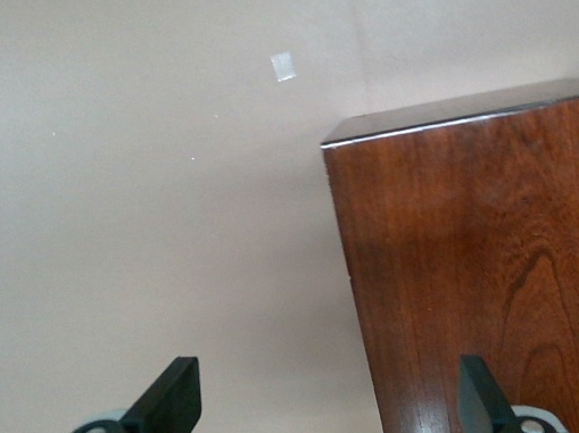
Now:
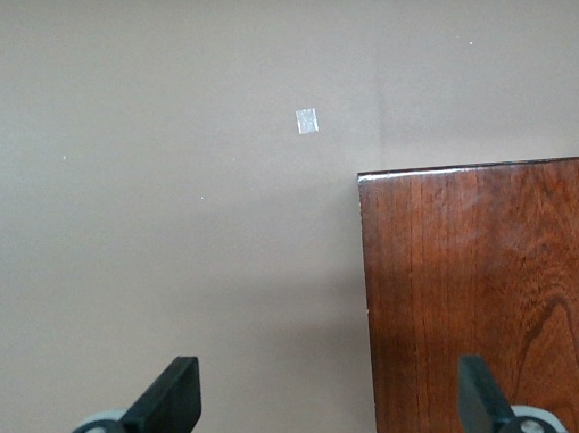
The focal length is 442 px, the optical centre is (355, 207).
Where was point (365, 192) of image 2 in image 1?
[331, 163]
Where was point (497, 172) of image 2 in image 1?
[469, 126]
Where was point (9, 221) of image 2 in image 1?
[20, 200]
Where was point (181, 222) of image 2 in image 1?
[177, 184]
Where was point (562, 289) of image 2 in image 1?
[546, 240]
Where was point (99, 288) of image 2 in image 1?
[116, 253]
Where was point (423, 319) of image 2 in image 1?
[405, 281]
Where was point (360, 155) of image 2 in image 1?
[343, 96]
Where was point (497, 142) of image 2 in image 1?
[491, 64]
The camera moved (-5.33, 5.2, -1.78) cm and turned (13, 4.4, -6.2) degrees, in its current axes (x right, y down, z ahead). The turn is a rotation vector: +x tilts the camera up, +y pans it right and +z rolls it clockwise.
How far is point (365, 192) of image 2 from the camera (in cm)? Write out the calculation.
In image 1: (331, 163)
Lens distortion: small
Corrected for the turn = (331, 163) rotated by (-13, -4.4, 6.2) degrees = (296, 259)
Parallax in x = 296 − 365 = -69 px
Pixels from centre = 296 − 355 = -59 px
Depth = (focal length × move right − pixels from centre × move ahead) / parallax = (442 × (-5.33) − (-59) × (-1.78)) / (-69) = (-2355.86 − 105.02) / (-69) = -2460.88 / (-69) = 35.7 cm
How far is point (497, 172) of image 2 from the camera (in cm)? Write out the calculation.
In image 1: (469, 126)
Lens distortion: small
Corrected for the turn = (469, 126) rotated by (-13, -4.4, 6.2) degrees = (435, 238)
Parallax in y = 238 − 172 = 66 px
Pixels from centre = 238 − 207 = 31 px
Depth = (focal length × move down − pixels from centre × move ahead) / parallax = (442 × 5.2 − 31 × (-1.78)) / 66 = (2298.4 − (-55.18)) / 66 = 2353.58 / 66 = 35.7 cm
